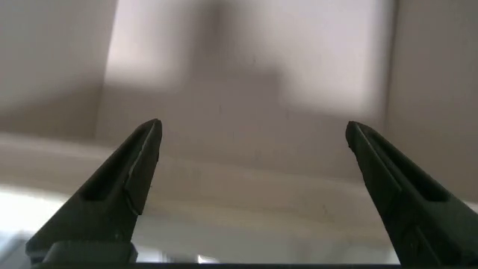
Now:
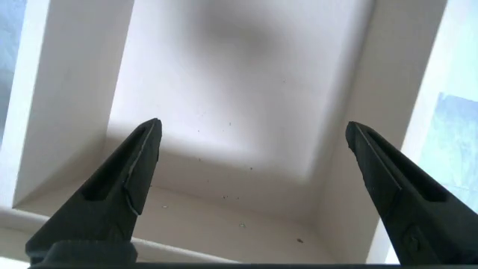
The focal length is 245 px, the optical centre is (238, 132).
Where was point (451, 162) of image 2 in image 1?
out of view
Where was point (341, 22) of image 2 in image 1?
[358, 74]
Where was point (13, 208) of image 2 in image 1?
out of view
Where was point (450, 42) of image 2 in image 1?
out of view
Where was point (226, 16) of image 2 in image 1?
[216, 84]
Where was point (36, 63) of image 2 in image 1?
out of view
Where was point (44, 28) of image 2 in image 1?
out of view
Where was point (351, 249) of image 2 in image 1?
out of view
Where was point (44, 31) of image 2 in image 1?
out of view
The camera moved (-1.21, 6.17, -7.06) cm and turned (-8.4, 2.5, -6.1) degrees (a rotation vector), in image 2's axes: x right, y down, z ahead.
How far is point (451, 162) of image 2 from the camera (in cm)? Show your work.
In image 1: out of view, so can't triangulate
Depth by eye ≈ 36.2 cm
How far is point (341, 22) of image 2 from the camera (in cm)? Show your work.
In image 1: (358, 74)
Lens distortion: small
Corrected for the turn = (358, 74) rotated by (8.4, -2.5, 6.1) degrees = (357, 49)
Parallax in y = 49 - 22 = 27 px
Pixels from centre = 49 - 132 = -83 px
Depth = (focal length · move down - pixels from centre · move ahead) / parallax = (245 · 6.17 - (-83) · (-7.06)) / 27 = (1511.65 - 585.98) / 27 = 925.67 / 27 = 34.3 cm
